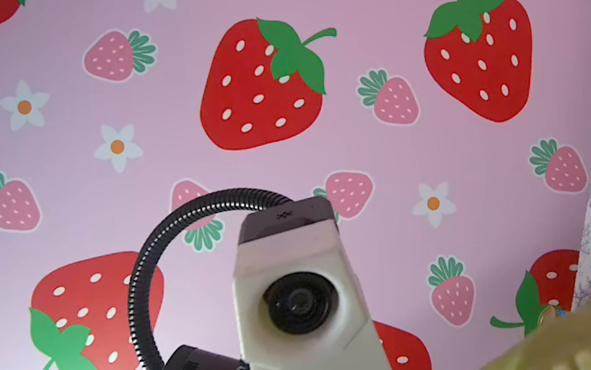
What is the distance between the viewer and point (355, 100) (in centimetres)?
71.1

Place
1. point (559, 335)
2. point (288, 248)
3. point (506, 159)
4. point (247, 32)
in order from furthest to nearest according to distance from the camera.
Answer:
point (247, 32), point (506, 159), point (288, 248), point (559, 335)

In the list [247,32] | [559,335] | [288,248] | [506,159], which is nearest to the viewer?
[559,335]

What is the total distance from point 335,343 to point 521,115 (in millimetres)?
620

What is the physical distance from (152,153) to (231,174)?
0.112m

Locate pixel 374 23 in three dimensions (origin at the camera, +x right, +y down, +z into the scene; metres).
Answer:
(0.121, -0.222, 0.707)

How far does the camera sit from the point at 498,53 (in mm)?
670

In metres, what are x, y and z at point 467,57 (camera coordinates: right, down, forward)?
(0.255, -0.178, 0.679)

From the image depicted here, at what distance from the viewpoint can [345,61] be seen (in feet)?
2.344

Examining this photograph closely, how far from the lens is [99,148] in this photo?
2.560ft

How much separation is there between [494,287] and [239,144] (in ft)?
1.372

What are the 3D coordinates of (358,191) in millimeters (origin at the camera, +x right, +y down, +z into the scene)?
(97, 8, 708)

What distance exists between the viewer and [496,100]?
669 mm

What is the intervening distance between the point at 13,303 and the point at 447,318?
0.599 meters

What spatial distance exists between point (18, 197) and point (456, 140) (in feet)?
2.011

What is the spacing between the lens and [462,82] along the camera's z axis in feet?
2.230

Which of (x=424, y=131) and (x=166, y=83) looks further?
(x=166, y=83)

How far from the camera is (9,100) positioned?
0.805 meters

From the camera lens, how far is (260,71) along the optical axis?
0.738 m

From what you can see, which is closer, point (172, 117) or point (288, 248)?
point (288, 248)

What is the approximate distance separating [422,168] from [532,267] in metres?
0.215

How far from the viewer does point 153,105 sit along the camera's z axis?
0.767 metres
